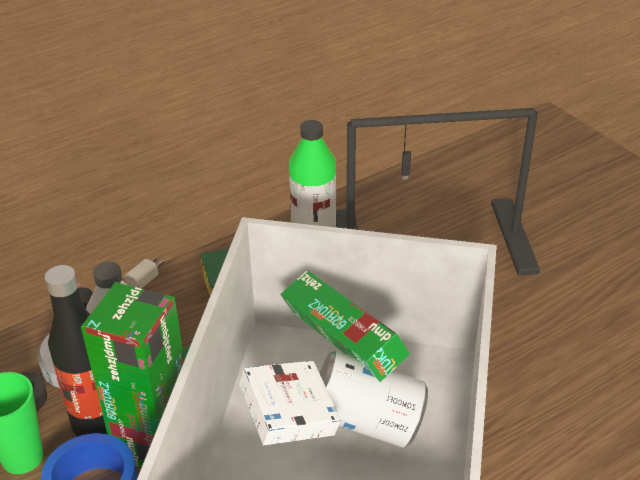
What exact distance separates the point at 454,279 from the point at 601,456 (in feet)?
0.844

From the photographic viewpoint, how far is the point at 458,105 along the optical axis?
9.942ft

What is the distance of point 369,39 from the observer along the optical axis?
3372 mm

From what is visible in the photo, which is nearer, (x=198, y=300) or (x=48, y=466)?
(x=48, y=466)

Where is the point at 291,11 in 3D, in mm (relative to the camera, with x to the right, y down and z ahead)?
(-107, -856, 3546)

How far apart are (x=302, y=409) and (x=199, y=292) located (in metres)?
0.390

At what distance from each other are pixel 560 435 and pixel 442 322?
0.631ft

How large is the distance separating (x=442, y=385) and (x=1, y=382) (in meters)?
0.507

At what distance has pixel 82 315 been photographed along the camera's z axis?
0.992 meters

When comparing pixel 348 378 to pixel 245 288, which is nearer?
pixel 348 378

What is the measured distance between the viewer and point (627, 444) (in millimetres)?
1075

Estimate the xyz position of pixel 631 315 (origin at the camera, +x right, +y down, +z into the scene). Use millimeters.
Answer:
(406, 98, 1232)

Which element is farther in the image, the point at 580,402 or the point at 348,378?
the point at 580,402

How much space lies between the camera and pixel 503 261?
1.317 m

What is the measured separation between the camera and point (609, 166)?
58.46 inches

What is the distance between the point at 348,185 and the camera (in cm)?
126.1

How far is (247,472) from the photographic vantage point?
1.049 meters
